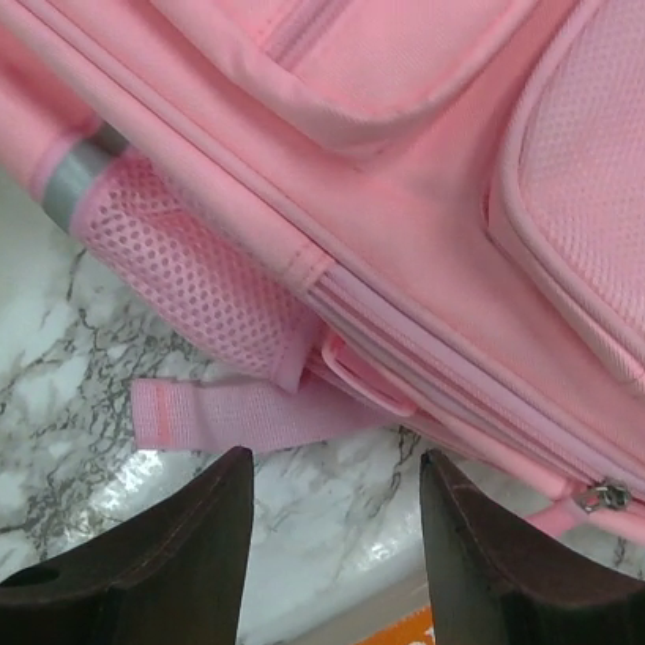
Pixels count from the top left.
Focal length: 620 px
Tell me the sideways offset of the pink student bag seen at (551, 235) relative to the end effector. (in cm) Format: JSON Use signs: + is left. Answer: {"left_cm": -5.0}
